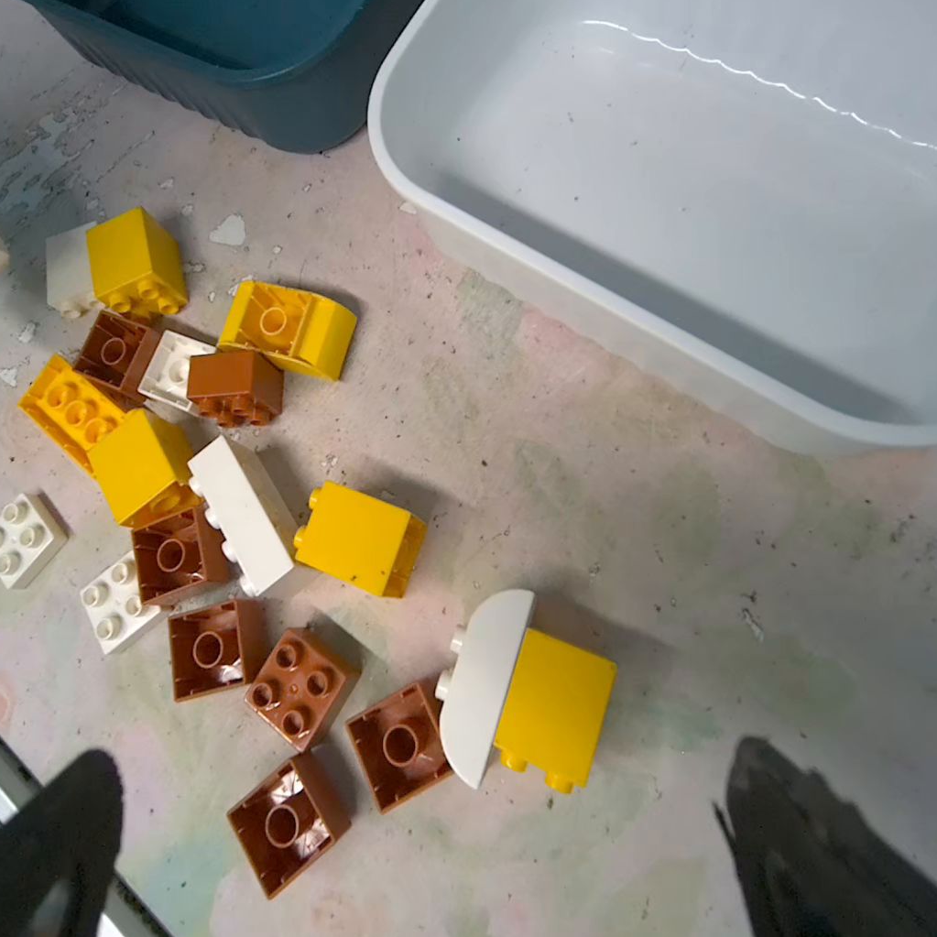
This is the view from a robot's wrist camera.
Measure how far the yellow brick @ [560, 685] and the white tub @ [804, 151] are from each other. Answer in mm. 234 mm
Width of the yellow brick @ [560, 685] please. Answer in mm. 31 mm
